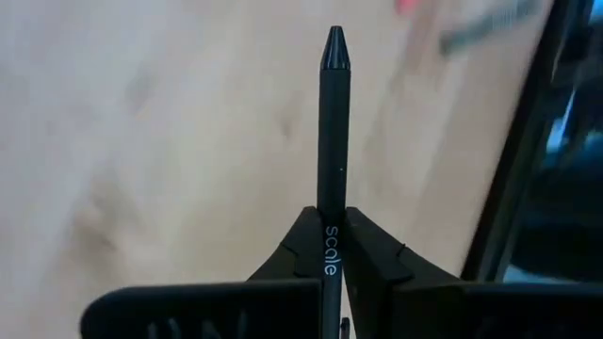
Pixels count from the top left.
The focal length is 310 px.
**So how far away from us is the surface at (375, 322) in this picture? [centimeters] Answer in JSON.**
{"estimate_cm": 6.5}

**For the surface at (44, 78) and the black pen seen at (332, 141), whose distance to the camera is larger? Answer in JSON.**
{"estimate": "surface at (44, 78)"}

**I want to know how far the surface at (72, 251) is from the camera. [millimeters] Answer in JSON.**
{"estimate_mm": 165}

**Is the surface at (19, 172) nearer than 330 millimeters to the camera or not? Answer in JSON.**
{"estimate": true}

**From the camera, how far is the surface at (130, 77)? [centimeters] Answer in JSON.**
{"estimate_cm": 17.5}

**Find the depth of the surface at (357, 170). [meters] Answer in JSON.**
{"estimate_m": 0.195}

